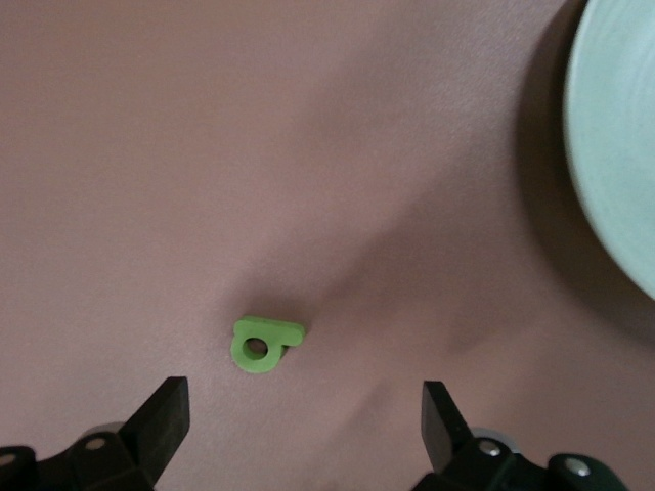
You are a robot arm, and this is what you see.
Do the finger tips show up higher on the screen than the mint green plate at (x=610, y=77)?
no
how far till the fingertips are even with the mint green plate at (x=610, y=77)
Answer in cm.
~1.8 centimetres
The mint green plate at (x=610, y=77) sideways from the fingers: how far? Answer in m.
0.131 metres right
